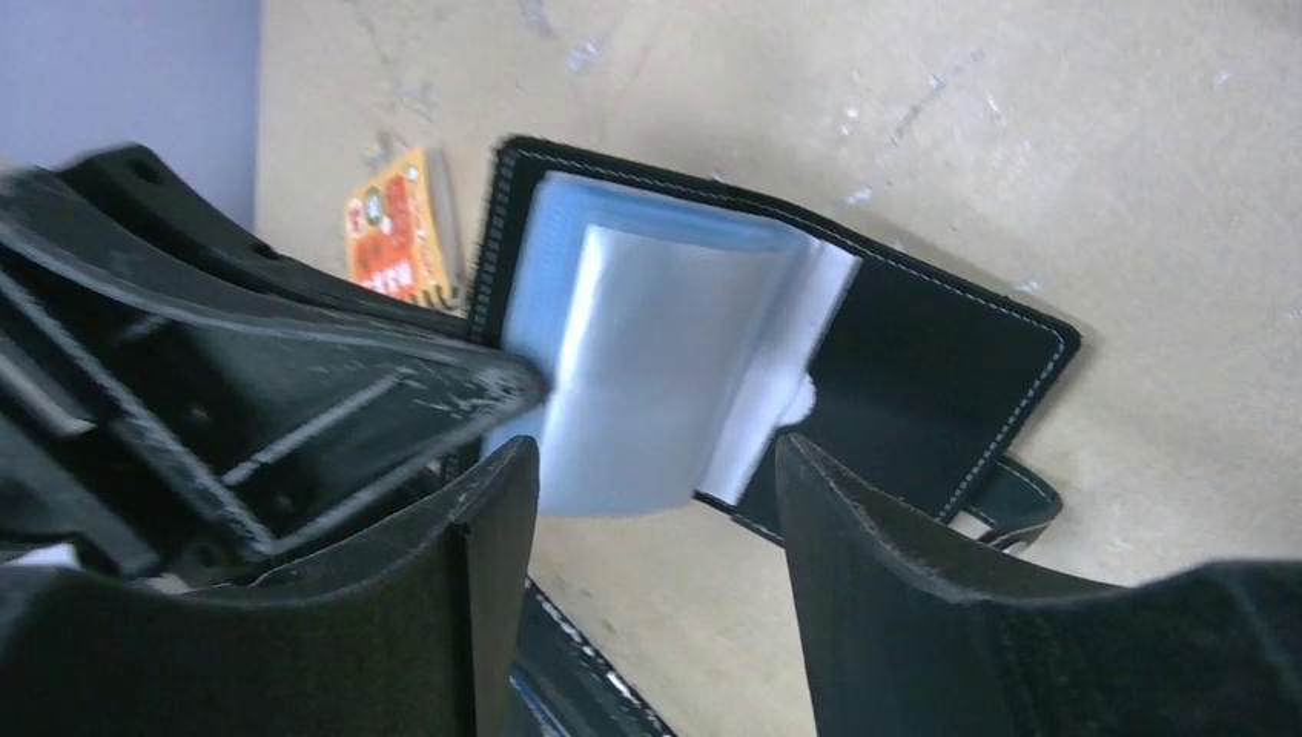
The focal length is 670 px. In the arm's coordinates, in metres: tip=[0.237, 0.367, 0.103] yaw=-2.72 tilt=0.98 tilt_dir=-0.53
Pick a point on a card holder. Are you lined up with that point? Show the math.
Card holder: at (937, 361)
Where the gripper would land if lowered straight down: (798, 406)
Gap right in the picture ≈ 0.035 m
Gap up in the picture ≈ 0.015 m
Picture right, in the arm's axes = (cos(yaw), sin(yaw)) = (cos(-2.72), sin(-2.72)) = (-0.912, -0.409)
Picture up, in the arm's axes = (-sin(yaw), cos(yaw)) = (0.409, -0.912)
Move = gap right · picture right + gap up · picture up = 0.035 · (-0.912, -0.409) + 0.015 · (0.409, -0.912) = (-0.026, -0.028) m
New position = tip + move = (0.237, 0.367) + (-0.026, -0.028) = (0.211, 0.339) m
Length of the move = √((-0.026)² + (-0.028)²) = 0.038 m
Lined up (within 0.02 m)? 0.038 ≥ 0.02, so no
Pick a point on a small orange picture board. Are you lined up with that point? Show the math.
Small orange picture board: at (390, 229)
Where the gripper would land if lowered straight down: (798, 406)
Gap right in the picture ≈ -0.259 m
Gap up in the picture ≈ 0.063 m
Picture right, in the arm's axes = (cos(yaw), sin(yaw)) = (cos(-2.72), sin(-2.72)) = (-0.912, -0.409)
Picture up, in the arm's axes = (-sin(yaw), cos(yaw)) = (0.409, -0.912)
Move = gap right · picture right + gap up · picture up = -0.259 · (-0.912, -0.409) + 0.063 · (0.409, -0.912) = (0.262, 0.048) m
New position = tip + move = (0.237, 0.367) + (0.262, 0.048) = (0.499, 0.415) m
Length of the move = √(0.262² + 0.048²) = 0.266 m
Lined up (within 0.02 m)? 0.266 ≥ 0.02, so no
